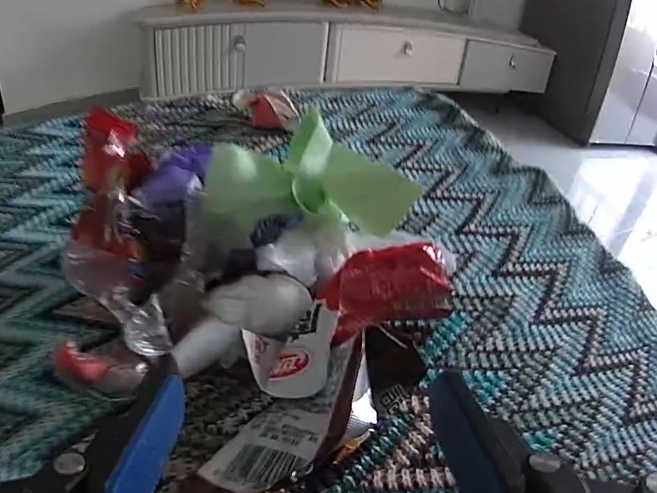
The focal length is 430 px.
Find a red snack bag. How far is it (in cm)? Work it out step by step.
Location: (396, 281)
Edges: (374, 249), (393, 320)
Apparent span = sqrt((393 - 374)^2 + (320 - 249)^2) = 73 px
Real span ≈ 3.4 cm
Depth = focal length * real span / apparent span = 430 * 3.4 / 73 = 20.0 cm
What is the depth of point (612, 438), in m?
0.16
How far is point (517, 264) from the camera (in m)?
0.25
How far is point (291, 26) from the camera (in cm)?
124.7
